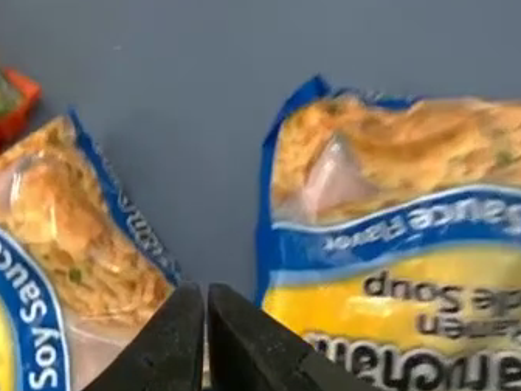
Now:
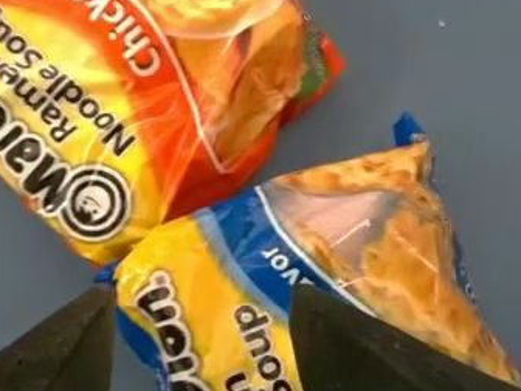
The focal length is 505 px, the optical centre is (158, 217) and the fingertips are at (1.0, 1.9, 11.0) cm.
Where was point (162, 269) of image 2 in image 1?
out of view
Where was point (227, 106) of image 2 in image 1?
out of view
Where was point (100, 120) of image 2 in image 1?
out of view
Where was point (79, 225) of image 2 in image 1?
out of view
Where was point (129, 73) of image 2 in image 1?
out of view
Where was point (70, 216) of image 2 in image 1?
out of view
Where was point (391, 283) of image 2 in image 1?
[28, 214]
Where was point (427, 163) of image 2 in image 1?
[67, 132]
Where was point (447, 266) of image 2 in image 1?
[76, 196]
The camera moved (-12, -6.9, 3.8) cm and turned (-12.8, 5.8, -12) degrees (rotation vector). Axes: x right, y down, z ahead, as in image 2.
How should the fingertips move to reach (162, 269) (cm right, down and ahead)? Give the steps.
Match in image 1: out of view, so can't triangulate
Estimated depth ≈ 13.9 cm
Right of the camera = (x - centre x) * depth / focal length = (162 - 158) * 13.9 / 505 = 0.1 cm
Down from the camera = (y - centre y) * depth / focal length = (269 - 217) * 13.9 / 505 = 1.4 cm
From the fingertips = (right, down, depth) - fingertips = (0.1, 1.4, 13.9) - (1.0, 1.9, 11.0) = (-0.9, -0.5, 2.9) cm
Is that point where the fingertips would close? no
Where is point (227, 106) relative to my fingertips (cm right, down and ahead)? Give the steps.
Match in image 1: out of view, so can't triangulate
Estimated depth ≈ 14.7 cm
Right of the camera = (x - centre x) * depth / focal length = (227 - 158) * 14.7 / 505 = 2.0 cm
Down from the camera = (y - centre y) * depth / focal length = (106 - 217) * 14.7 / 505 = -3.2 cm
From the fingertips = (right, down, depth) - fingertips = (2.0, -3.2, 14.7) - (1.0, 1.9, 11.0) = (1.0, -5.1, 3.7) cm
Is that point where the fingertips would close? no
